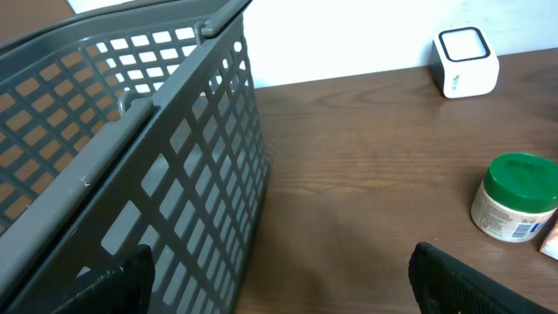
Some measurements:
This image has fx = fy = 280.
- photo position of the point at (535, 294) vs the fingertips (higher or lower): lower
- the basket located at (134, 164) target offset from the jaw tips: left by 7 cm, up by 1 cm and forward by 4 cm
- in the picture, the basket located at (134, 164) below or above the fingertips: above
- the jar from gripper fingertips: 30 cm
